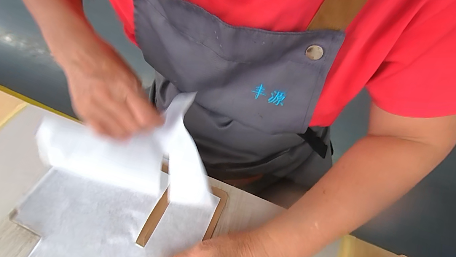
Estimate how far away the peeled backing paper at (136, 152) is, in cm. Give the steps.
Opposite edges: (38, 151), (198, 151)
Real size ≈ 21.2 cm
Apparent size = 198 - 38 = 160 px
Focal length ≈ 210 px
Depth = focal length * real size / apparent size = 210 * 21.2 / 160 = 27.8 cm
